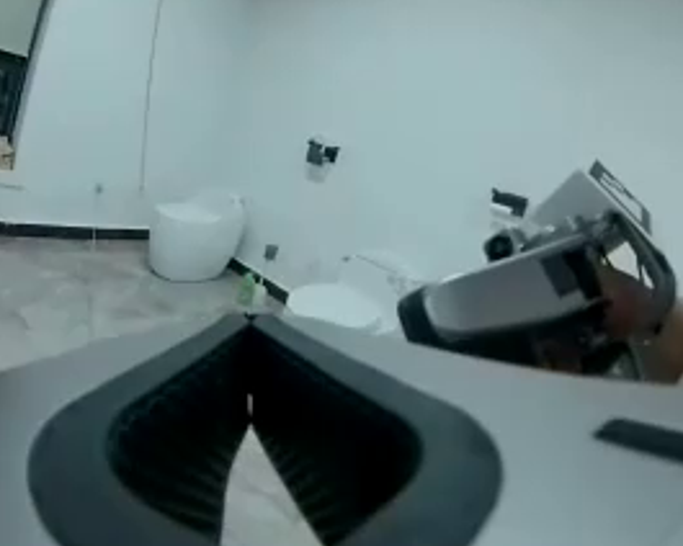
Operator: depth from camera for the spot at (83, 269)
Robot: 202.7 cm
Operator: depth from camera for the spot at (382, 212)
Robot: 228.3 cm
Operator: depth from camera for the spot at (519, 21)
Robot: 175.5 cm
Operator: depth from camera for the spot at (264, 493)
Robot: 128.2 cm
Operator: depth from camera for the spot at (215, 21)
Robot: 239.0 cm
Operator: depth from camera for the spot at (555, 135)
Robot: 180.0 cm
